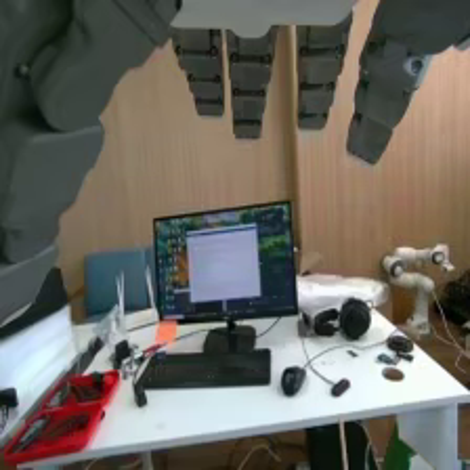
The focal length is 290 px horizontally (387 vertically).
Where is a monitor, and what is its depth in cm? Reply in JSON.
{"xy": [225, 265], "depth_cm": 111.0}
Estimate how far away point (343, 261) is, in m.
2.672
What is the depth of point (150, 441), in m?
0.739
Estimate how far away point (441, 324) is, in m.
2.793
